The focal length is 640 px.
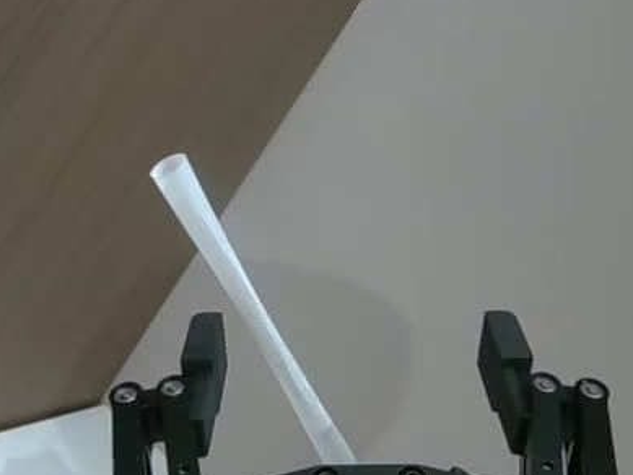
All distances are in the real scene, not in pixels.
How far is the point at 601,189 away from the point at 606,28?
14.6 cm

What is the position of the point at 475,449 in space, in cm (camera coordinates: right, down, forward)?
(15.0, 19.9, 60.8)

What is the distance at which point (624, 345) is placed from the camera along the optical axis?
561 mm

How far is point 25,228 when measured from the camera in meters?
0.445

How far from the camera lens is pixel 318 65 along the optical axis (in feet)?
2.219

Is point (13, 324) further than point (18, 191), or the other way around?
point (13, 324)

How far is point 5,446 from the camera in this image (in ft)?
1.819

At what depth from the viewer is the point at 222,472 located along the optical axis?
0.696 metres

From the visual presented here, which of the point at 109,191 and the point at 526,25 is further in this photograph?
the point at 526,25

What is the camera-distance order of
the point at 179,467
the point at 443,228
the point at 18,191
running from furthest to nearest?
the point at 443,228
the point at 18,191
the point at 179,467

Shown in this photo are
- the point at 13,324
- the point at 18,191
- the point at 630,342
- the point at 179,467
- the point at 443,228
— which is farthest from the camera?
the point at 443,228

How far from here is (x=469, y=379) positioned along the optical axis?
2.006ft

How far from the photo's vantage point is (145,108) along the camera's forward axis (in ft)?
1.573

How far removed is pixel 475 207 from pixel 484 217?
0.039 feet

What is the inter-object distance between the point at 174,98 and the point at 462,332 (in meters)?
0.343

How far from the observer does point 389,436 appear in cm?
64.4

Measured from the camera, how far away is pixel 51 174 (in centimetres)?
43.4

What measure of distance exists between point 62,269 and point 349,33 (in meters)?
0.361

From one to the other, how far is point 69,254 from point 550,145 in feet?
1.402

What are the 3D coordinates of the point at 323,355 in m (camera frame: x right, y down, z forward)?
(0.007, 0.121, 0.672)

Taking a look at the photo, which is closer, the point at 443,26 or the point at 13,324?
the point at 13,324

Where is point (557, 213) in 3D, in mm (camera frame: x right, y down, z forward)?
(220, -22, 579)

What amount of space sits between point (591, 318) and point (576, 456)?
0.462 m
